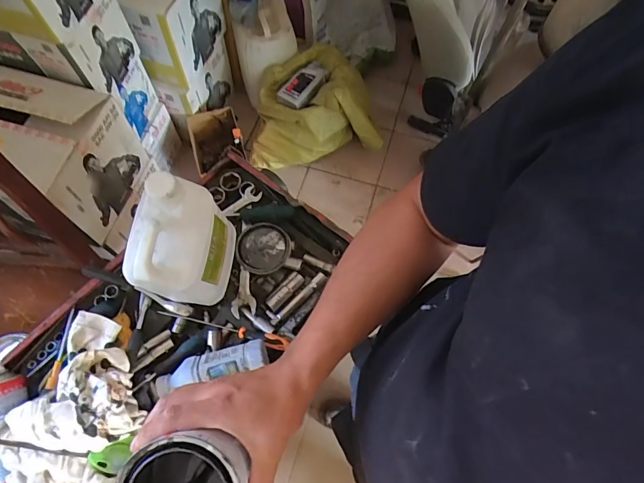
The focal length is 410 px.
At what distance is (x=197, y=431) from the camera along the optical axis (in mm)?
356

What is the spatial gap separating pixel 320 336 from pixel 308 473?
3.575ft

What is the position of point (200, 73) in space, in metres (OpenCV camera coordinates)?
(-0.450, -0.623, 1.504)

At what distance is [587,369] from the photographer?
18.3cm

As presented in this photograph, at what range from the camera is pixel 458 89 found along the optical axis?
165.6 cm

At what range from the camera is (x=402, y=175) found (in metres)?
1.76

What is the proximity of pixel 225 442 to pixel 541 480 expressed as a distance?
257mm

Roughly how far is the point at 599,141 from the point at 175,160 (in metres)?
1.70

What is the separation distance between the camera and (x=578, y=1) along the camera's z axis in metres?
0.83

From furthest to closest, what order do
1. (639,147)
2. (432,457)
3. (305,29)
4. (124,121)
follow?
(305,29) → (124,121) → (432,457) → (639,147)

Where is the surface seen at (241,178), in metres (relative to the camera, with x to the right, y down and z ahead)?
(-0.156, -0.123, 0.792)

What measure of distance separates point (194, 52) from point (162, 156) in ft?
1.31

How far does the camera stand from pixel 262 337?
0.67 meters

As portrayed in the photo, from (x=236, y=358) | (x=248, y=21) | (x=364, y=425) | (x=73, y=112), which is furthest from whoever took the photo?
(x=248, y=21)

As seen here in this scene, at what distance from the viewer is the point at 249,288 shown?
72.1cm

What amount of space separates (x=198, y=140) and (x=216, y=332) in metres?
1.21

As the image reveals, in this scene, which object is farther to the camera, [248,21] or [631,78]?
[248,21]

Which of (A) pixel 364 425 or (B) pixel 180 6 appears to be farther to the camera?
(B) pixel 180 6

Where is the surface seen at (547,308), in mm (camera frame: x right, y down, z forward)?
(112, 33, 202)

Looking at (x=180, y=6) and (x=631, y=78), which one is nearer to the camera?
(x=631, y=78)

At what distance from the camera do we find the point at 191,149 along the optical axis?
5.757ft

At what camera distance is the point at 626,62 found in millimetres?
197

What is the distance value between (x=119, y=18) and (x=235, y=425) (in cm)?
123.8
